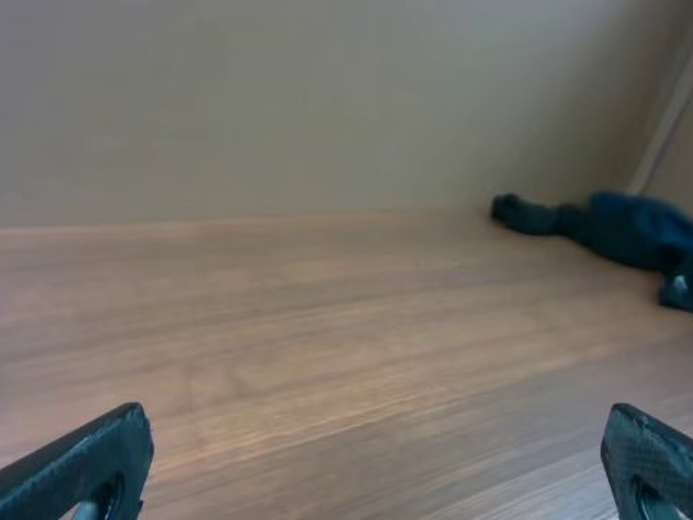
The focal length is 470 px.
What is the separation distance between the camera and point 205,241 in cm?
56.6

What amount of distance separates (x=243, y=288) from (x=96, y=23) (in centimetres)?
29.6

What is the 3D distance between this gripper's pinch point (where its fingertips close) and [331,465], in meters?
0.237

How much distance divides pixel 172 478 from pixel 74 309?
20.7 centimetres

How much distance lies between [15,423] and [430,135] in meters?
0.594

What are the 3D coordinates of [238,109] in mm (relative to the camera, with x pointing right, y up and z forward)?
(-128, 181, 571)

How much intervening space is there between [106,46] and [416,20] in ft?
1.198

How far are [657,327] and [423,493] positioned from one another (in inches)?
15.65

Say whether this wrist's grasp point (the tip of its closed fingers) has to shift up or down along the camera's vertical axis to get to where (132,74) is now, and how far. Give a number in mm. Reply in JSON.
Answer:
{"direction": "up", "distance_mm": 230}

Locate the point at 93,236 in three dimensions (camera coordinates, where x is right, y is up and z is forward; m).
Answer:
(-0.283, 0.027, 0.545)

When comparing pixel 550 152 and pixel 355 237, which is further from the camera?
pixel 550 152

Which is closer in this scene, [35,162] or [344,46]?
[35,162]

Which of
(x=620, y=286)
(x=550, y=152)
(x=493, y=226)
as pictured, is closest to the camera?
(x=620, y=286)

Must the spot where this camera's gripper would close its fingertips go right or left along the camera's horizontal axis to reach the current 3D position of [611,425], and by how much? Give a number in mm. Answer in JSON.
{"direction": "right", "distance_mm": 47}

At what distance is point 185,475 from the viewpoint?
29.0 centimetres

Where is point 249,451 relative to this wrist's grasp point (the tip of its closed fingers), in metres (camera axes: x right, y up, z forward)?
(-0.069, -0.091, 0.216)

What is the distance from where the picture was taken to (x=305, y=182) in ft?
2.154

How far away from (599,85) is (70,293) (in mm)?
852

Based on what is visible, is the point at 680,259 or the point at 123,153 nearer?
the point at 123,153

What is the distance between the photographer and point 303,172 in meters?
0.649

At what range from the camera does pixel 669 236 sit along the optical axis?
2.154ft

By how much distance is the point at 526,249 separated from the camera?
68.0cm

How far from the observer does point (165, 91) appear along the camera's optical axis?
53.1 cm

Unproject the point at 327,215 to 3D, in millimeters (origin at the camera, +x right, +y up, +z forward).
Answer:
(-27, 64, 683)

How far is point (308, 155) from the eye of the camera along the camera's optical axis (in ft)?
2.091

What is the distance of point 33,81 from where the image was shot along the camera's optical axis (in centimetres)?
48.1

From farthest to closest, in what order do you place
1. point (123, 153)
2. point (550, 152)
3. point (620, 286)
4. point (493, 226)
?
point (550, 152)
point (493, 226)
point (620, 286)
point (123, 153)
